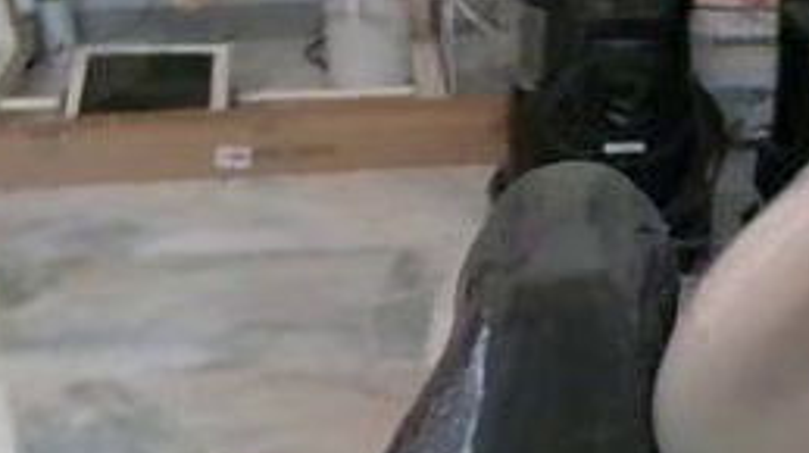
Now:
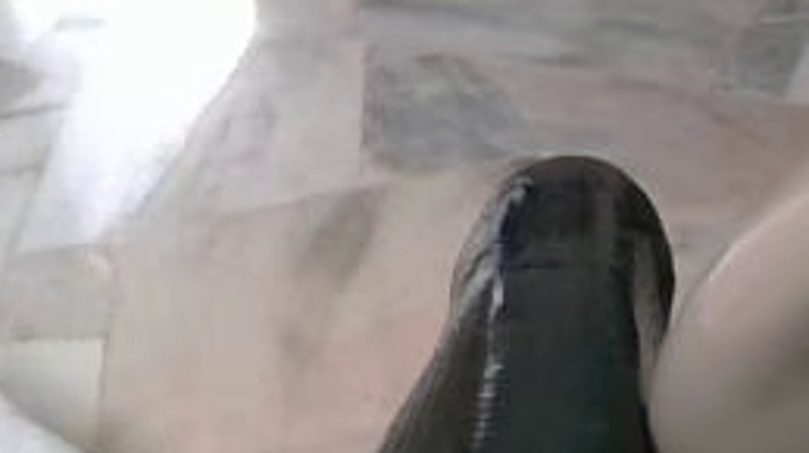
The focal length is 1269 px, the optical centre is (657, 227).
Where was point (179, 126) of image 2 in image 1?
out of view
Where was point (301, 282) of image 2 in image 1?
out of view
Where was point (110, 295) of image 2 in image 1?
out of view
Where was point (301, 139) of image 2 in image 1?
out of view
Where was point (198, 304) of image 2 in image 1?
out of view
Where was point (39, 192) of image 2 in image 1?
out of view
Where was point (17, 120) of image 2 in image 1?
out of view
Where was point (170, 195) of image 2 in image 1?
out of view
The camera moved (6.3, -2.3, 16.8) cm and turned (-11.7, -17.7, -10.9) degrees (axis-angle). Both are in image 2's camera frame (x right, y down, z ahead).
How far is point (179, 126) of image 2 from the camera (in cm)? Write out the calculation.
Match in image 1: out of view, so can't triangulate
Estimated depth: about 126.7 cm
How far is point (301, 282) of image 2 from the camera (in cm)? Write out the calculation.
Match in image 1: out of view, so can't triangulate
Estimated depth: about 110.4 cm
